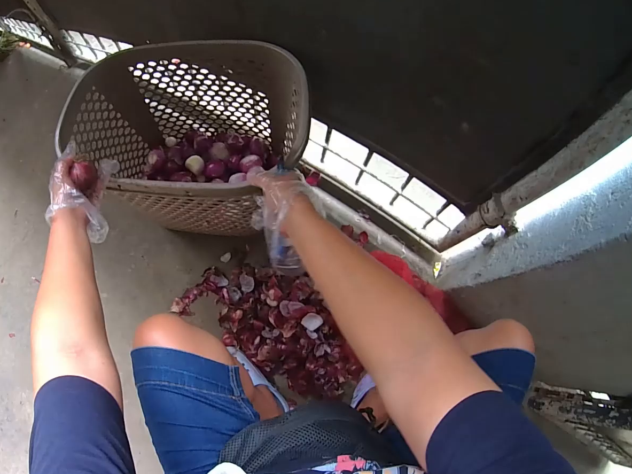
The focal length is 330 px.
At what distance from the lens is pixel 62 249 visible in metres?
0.285

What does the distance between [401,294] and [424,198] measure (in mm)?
683

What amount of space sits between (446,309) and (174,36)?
917mm

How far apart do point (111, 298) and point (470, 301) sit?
891mm

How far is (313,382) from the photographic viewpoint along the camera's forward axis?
74.3cm

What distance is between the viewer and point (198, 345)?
40.1 centimetres

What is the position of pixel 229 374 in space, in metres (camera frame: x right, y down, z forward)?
(-0.113, 0.190, 0.413)

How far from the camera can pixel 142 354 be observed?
1.215ft

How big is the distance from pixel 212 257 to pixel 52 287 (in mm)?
555

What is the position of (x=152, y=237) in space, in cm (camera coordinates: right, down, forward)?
(-43.2, -0.1, 79.8)

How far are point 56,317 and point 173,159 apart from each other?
0.589m

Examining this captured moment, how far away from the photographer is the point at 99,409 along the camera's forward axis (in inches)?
7.18

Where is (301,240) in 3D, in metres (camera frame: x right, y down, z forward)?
(-0.016, 0.003, 0.364)

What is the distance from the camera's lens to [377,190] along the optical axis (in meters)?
0.824

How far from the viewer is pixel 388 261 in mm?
664

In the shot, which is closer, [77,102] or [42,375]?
[42,375]

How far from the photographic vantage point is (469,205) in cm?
62.7

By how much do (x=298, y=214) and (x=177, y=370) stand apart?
0.805 feet

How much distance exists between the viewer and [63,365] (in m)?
0.193
